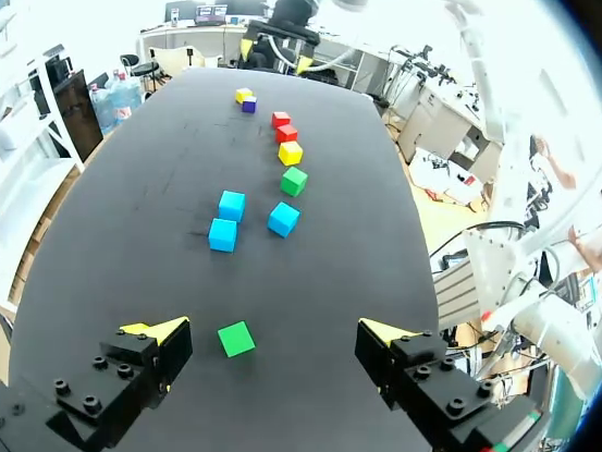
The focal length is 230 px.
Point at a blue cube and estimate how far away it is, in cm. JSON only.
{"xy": [282, 221], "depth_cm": 30.0}
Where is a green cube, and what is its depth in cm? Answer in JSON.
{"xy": [236, 341], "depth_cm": 21.7}
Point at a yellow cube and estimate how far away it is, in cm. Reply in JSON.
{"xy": [290, 150], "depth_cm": 37.6}
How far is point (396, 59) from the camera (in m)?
1.579
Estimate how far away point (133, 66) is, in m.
1.570
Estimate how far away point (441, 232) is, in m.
1.431
